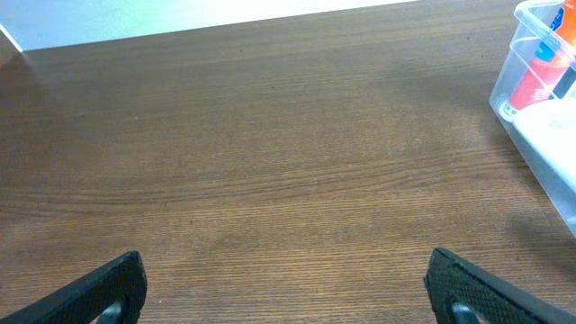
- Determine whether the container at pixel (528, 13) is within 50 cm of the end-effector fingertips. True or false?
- true
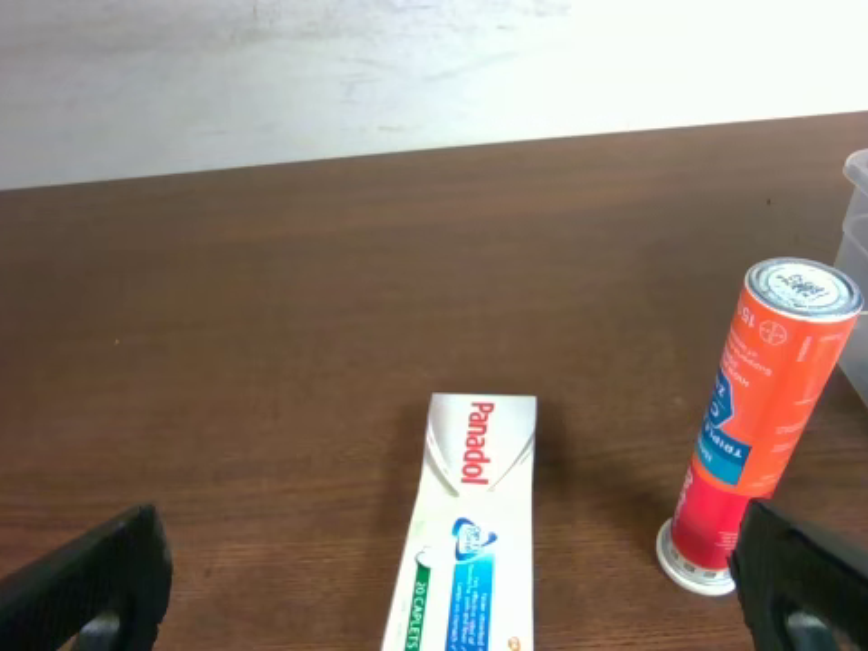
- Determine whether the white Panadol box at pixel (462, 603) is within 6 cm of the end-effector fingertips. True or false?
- false
